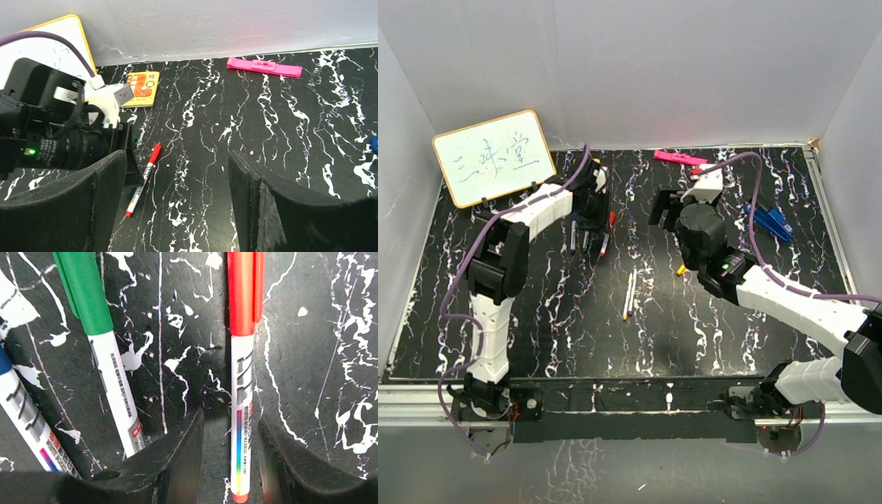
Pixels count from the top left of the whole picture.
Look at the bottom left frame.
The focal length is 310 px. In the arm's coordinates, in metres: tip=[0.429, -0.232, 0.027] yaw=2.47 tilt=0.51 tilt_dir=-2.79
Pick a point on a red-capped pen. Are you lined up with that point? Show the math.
Red-capped pen: pixel (243, 343)
Going straight down, the gripper lands at: (223, 405)
Offset right in the image ≈ 0.008 m
Offset up in the image ≈ 0.035 m
Image right, in the arm's axes = (cos(yaw), sin(yaw)) = (cos(2.47), sin(2.47)) = (-0.783, 0.622)
Image up, in the arm's axes = (-sin(yaw), cos(yaw)) = (-0.622, -0.783)
Move = offset right × image right + offset up × image up = 0.008 × (-0.783, 0.622) + 0.035 × (-0.622, -0.783) = (-0.028, -0.022) m
Goal = tip + move = (0.429, -0.232) + (-0.028, -0.022) = (0.401, -0.254) m
Length of the move = √((-0.028)² + (-0.022)²) = 0.036 m
Lined up (within 0.02 m)? 0.036 ≥ 0.02, so no
